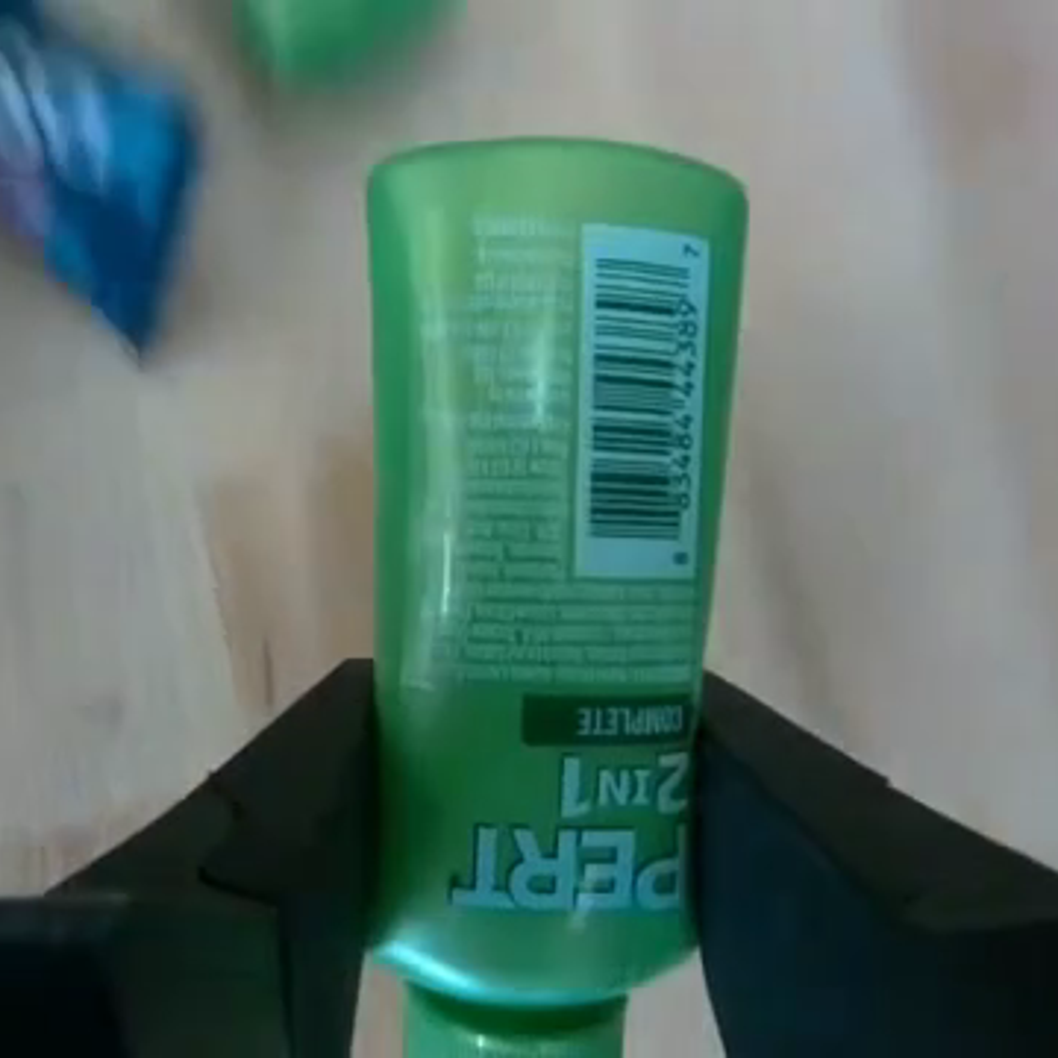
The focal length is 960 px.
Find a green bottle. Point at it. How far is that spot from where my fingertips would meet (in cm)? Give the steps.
Where the fingertips would meet: at (517, 705), depth ~ 11.0 cm
Green bottle: at (545, 559), depth ~ 8.5 cm
Forward = object depth - fingertip depth = 8.5 - 11.0 = -2.5 cm
Right of the fingertips ~ 0.0 cm
Down from the fingertips ~ -1.7 cm
Straight-line distance = sqrt(forward**2 + right**2 + down**2) = sqrt((-2.5)**2 + 0.0**2 + (-1.7)**2) = 3.0 cm
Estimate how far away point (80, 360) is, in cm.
14.7
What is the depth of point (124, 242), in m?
0.13
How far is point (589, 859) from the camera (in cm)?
8.6
